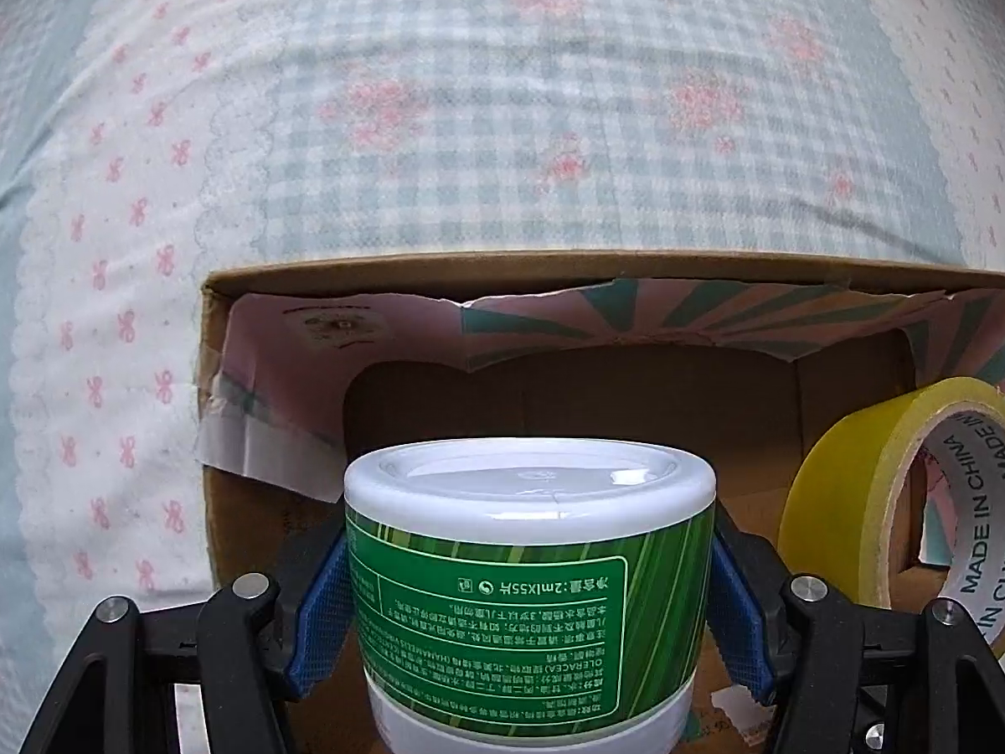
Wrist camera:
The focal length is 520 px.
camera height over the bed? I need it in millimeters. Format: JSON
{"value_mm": 213}
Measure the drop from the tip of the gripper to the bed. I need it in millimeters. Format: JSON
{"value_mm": 80}
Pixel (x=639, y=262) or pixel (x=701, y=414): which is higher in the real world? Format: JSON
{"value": "pixel (x=639, y=262)"}
